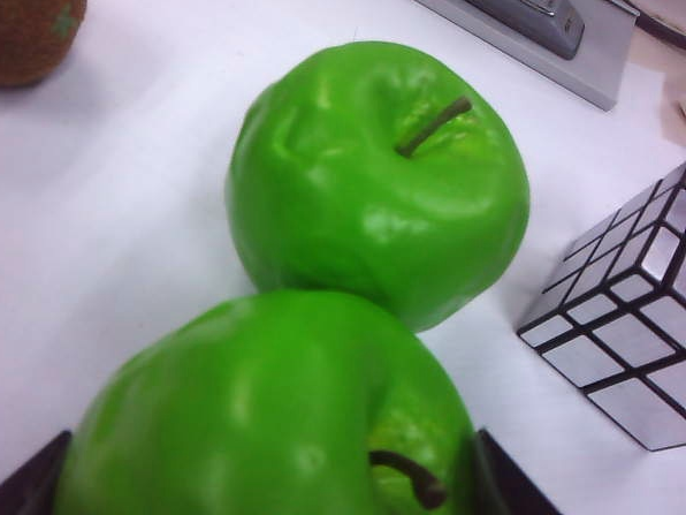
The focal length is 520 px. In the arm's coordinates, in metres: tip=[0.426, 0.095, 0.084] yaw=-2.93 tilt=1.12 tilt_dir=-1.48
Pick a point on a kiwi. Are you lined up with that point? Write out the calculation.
Kiwi: at (16, 13)
Spot straight below the gripper: (275, 440)
Offset right in the picture ≈ -0.080 m
Offset up in the picture ≈ 0.111 m
Picture right, in the arm's axes = (cos(yaw), sin(yaw)) = (cos(-2.93), sin(-2.93)) = (-0.978, -0.210)
Picture up, in the arm's axes = (-sin(yaw), cos(yaw)) = (0.210, -0.978)
Move = offset right × picture right + offset up × picture up = -0.080 × (-0.978, -0.210) + 0.111 × (0.210, -0.978) = (0.102, -0.092) m
Goal = tip + move = (0.426, 0.095) + (0.102, -0.092) = (0.528, 0.003) m
Length of the move = √(0.102² + (-0.092)²) = 0.137 m
Lined up (within 0.02 m)? 0.137 ≥ 0.02, so no
